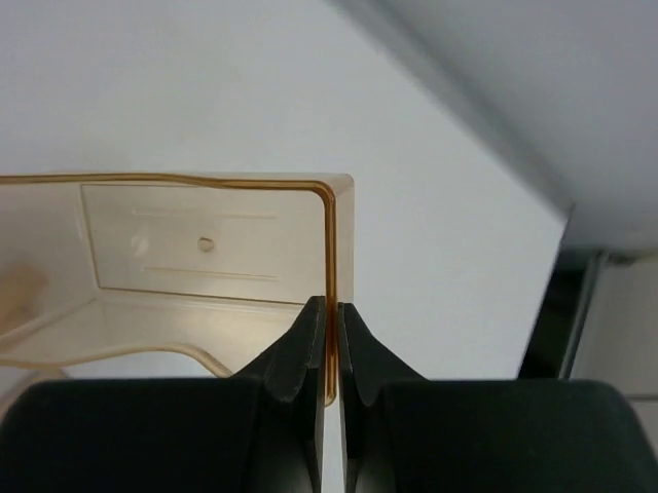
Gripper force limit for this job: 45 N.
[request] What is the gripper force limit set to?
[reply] The gripper force limit is 45 N.
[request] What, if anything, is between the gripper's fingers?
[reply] The rim at one corner of a translucent tan plastic container is between the fingers.
[request] Can you tell if the translucent orange-tan plastic tray at <206, 242> is closer to the camera than point <433, 278>? Return JSON.
[reply] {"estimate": true}
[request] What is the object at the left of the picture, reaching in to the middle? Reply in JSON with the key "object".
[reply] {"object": "translucent tan plastic container"}
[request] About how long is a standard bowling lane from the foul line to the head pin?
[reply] About 18 metres (60 feet)
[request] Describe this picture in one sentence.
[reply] Two black gripper fingers are at the rim of a see-through tan plastic container, above a plain white surface with a dark gap off to the right.
[request] Need to know the nearer one: point <392, 285> or point <23, 293>. Return JSON.
[reply] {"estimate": "point <23, 293>"}
